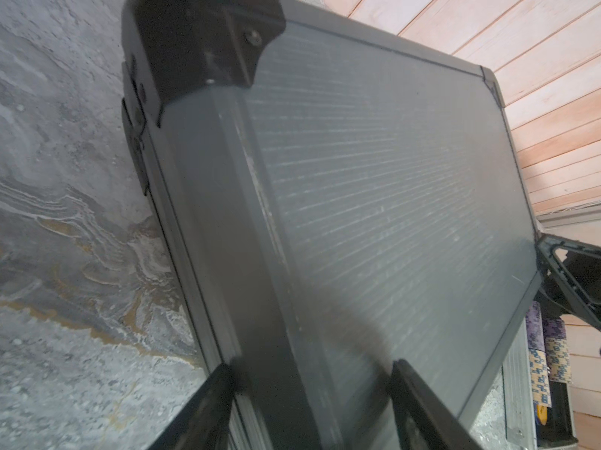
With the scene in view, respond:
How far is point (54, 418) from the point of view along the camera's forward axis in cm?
11.4

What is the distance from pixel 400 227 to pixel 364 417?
6.8cm

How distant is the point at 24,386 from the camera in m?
0.11

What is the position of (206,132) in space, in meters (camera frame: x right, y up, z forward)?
(-0.025, 0.023, 0.070)

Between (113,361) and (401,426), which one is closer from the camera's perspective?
(401,426)

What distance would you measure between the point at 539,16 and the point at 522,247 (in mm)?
265

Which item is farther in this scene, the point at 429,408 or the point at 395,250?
the point at 395,250

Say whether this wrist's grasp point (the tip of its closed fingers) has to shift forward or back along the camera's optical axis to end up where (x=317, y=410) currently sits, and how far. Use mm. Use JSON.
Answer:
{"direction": "back", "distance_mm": 28}

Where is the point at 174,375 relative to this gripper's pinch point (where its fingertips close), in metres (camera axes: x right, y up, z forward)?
(-0.074, -0.025, 0.047)

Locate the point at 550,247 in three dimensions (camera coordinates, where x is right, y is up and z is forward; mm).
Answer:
(243, -20, 231)

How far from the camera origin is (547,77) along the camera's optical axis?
13.23 inches

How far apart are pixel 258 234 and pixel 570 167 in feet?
2.33

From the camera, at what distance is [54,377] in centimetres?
11.7

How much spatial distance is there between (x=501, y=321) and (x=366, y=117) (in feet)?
0.49

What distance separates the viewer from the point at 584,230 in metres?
0.63

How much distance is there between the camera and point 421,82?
14.6 cm

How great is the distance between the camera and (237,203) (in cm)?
7.0

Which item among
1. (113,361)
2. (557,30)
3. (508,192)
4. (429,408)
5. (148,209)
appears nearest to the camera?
(429,408)

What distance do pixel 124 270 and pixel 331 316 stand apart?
0.12m

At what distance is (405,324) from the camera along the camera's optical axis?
9.7 cm

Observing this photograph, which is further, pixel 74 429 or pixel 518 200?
pixel 518 200

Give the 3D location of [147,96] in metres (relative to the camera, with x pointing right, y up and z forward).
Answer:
(-0.045, 0.035, 0.077)

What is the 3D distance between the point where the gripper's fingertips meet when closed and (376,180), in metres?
0.07

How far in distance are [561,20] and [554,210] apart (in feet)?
1.78

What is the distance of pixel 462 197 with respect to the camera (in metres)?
0.15

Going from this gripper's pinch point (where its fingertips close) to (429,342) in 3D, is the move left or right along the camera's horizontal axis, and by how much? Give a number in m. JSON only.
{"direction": "right", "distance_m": 0.051}

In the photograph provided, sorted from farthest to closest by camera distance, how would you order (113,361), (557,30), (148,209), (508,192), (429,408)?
(557,30)
(508,192)
(148,209)
(113,361)
(429,408)
